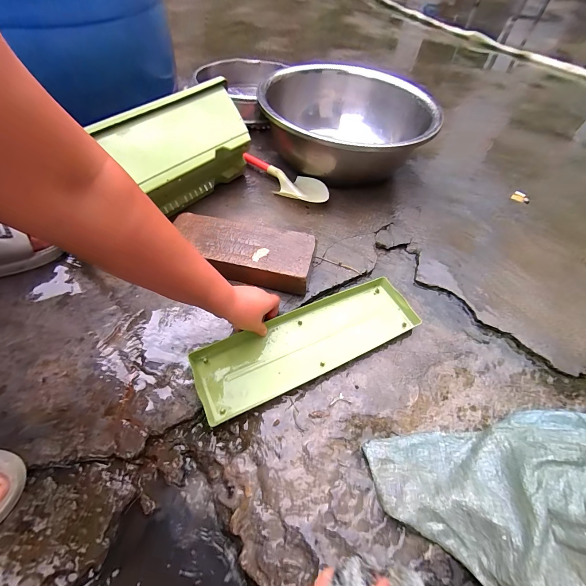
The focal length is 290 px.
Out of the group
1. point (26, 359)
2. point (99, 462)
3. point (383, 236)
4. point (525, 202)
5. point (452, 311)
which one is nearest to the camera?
point (99, 462)

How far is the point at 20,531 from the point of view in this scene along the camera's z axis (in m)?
0.37

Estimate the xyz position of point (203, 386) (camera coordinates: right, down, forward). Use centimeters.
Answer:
(-14.7, 15.5, 48.2)

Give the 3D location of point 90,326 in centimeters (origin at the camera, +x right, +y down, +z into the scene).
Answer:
(-36.1, 6.0, 52.1)

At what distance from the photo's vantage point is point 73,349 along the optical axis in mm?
499

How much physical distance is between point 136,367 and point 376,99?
97.0cm

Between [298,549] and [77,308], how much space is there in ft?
1.73

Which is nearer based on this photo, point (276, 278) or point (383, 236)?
point (276, 278)

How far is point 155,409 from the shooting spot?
0.47m

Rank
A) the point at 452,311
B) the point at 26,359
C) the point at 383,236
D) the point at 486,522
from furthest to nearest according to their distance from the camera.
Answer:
the point at 383,236 > the point at 452,311 > the point at 26,359 > the point at 486,522

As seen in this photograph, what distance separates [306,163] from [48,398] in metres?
0.71

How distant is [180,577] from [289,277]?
1.481 ft

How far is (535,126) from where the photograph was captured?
3.625ft

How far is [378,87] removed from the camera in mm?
875

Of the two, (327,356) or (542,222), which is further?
(542,222)

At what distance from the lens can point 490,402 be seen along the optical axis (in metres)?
0.49

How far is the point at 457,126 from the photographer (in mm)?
1042

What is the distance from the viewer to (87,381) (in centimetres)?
47.6

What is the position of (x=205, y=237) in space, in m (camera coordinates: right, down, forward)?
(-0.173, -0.110, 0.579)

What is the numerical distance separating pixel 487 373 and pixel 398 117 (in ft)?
2.44

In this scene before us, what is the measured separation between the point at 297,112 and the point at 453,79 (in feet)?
3.15

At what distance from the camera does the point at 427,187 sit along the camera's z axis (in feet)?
2.73

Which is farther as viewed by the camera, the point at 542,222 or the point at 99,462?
the point at 542,222
